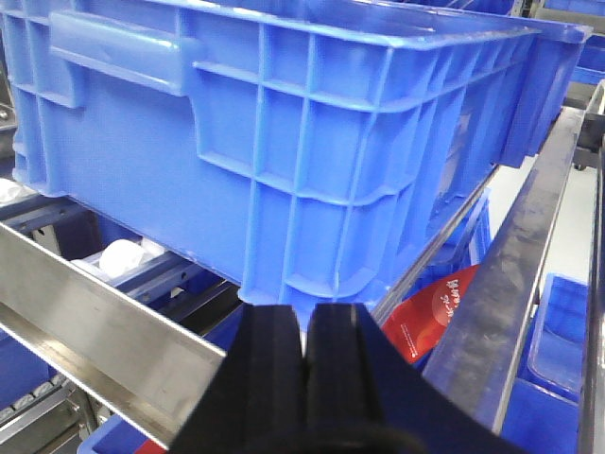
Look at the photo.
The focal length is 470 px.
estimated 3D distance, the steel rail at pixel (105,313) to the spot at (431,92) = 218 millimeters
estimated 3D distance, the blue ribbed bin at pixel (275,142) to the spot at (20,35) = 222 millimeters
estimated 3D distance, the spot at (164,133) to the spot at (203,189) = 42 millimeters
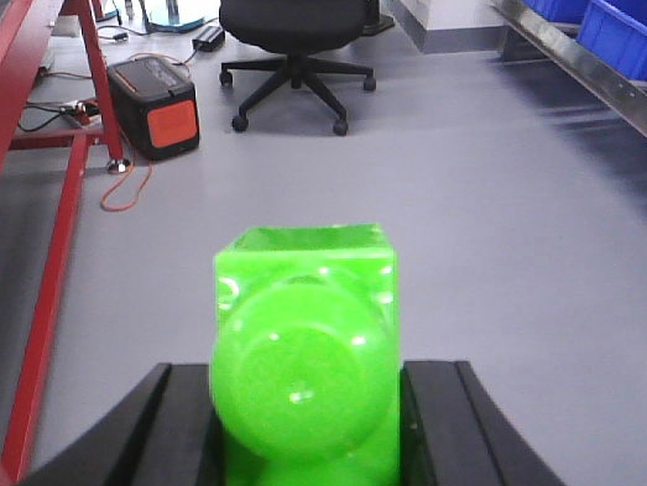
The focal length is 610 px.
estimated 3D distance, the glossy green block at pixel (304,318) to the spot at (85,115) = 2368 millimeters
estimated 3D distance, the spot at (570,381) to the spot at (554,32) = 1278 millimeters
estimated 3D distance, the spot at (583,374) to the spot at (161,273) = 1096 millimeters
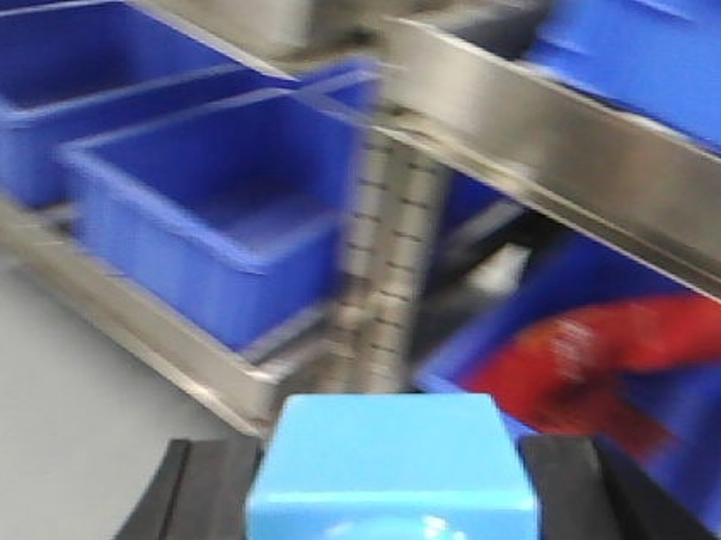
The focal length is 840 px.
estimated 3D distance, the spot at (137,471) to the spot at (133,295) = 355 millimeters
estimated 3D distance, the spot at (161,138) to the spot at (16,409) = 558 millimeters
estimated 3D distance, the spot at (544,193) to the spot at (121,499) = 957 millimeters
